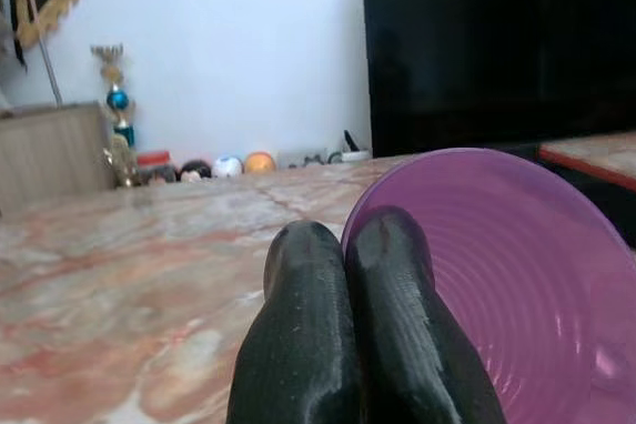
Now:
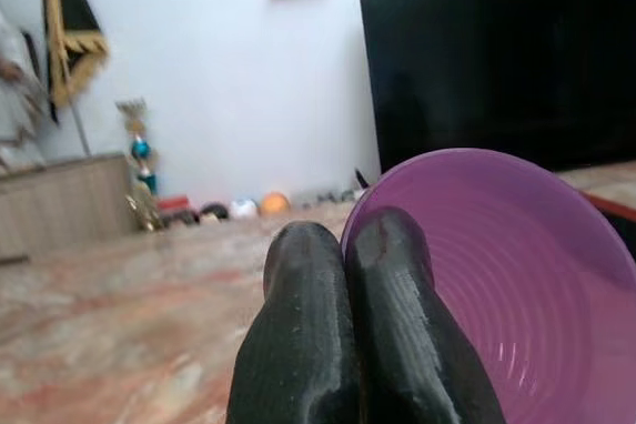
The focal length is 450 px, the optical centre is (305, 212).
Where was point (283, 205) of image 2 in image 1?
[269, 165]
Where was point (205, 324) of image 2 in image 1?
[213, 286]
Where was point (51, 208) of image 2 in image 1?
[22, 157]
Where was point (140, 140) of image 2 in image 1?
[117, 89]
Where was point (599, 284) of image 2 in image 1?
moved
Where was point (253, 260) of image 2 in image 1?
[253, 219]
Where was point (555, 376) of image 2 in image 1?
moved
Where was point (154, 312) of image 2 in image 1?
[153, 272]
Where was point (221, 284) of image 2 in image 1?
[223, 244]
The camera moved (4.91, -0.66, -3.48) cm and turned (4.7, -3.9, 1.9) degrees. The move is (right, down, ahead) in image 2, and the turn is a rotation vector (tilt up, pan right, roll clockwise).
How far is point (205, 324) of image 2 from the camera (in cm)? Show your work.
Same point in image 1: (213, 286)
Lens distortion: small
With the camera's turn undone = (213, 286) rotated by (-4.7, 3.9, -1.9) degrees = (246, 326)
Shift in x = 246 − 205 = 41 px
Pixels from centre = 246 − 305 = -59 px
Depth = (focal length × move right − pixels from centre × move ahead) / shift = (450 × 4.91 − (-59) × (-3.48)) / 41 = (2209.5 − 205.32) / 41 = 2004.18 / 41 = 48.9 cm
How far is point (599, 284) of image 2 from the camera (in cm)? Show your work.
Same point in image 1: it moved, so can't triangulate
Depth by eye ≈ 11.1 cm
